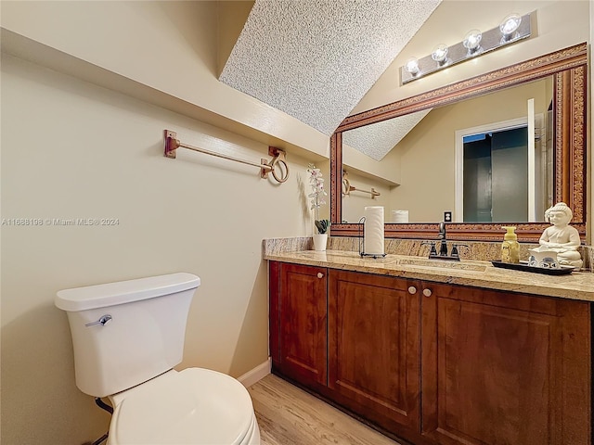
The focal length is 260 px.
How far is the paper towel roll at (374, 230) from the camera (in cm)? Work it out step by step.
Opposite edges: (374, 206), (374, 255)
True size: about 31.4 cm
Size in the image = 255 - 206 = 49 px
Depth = focal length * true size / size in the image = 260 * 31.4 / 49 = 166.6 cm
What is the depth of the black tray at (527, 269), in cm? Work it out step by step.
Opposite edges: (492, 264), (572, 272)
True size: about 34.2 cm
Size in the image = sqrt((572 - 492)^2 + (272 - 264)^2) = 80 px
Depth = focal length * true size / size in the image = 260 * 34.2 / 80 = 111.2 cm
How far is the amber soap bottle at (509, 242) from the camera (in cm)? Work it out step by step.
Opposite edges: (510, 226), (510, 263)
True size: about 18.7 cm
Size in the image = 263 - 226 = 37 px
Depth = focal length * true size / size in the image = 260 * 18.7 / 37 = 131.4 cm
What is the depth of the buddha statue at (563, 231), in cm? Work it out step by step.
Opposite edges: (560, 202), (566, 265)
True size: about 29.2 cm
Size in the image = sqrt((566 - 560)^2 + (265 - 202)^2) = 63 px
Depth = focal length * true size / size in the image = 260 * 29.2 / 63 = 120.5 cm
